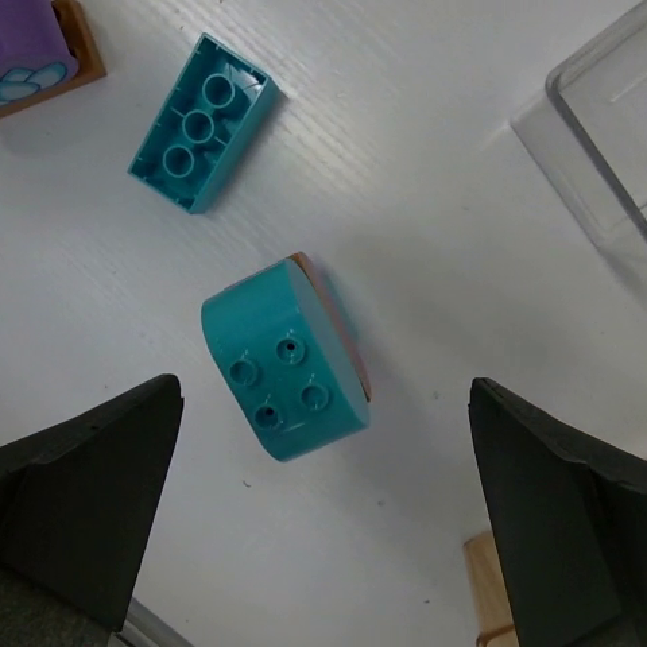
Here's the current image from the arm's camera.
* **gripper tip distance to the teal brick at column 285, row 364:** 1.5 centimetres
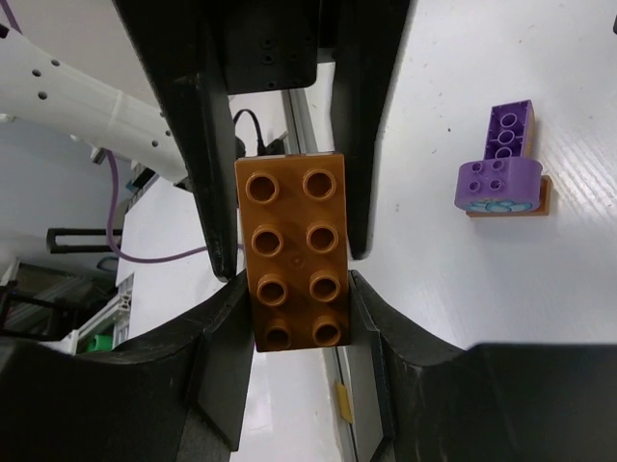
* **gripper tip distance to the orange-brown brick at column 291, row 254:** 3.5 centimetres
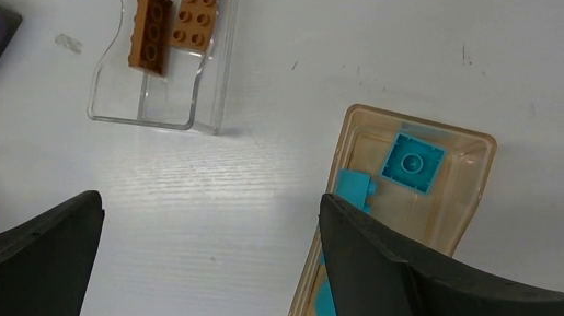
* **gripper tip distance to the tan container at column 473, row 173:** 18.5 centimetres
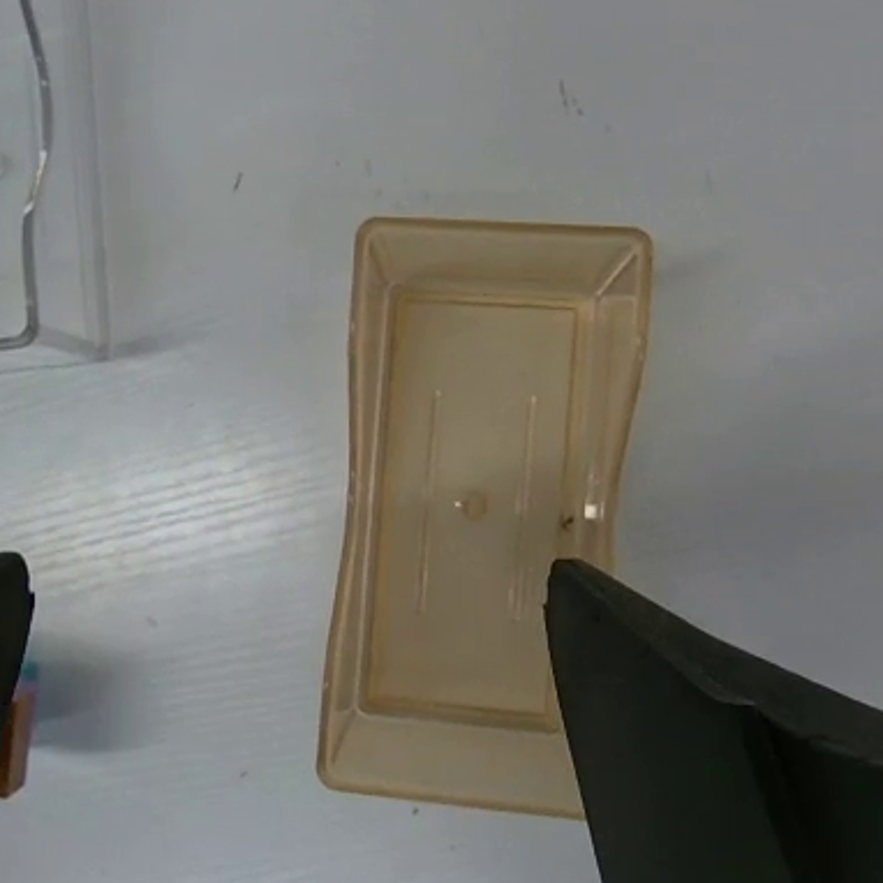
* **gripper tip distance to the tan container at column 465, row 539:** 16.8 centimetres
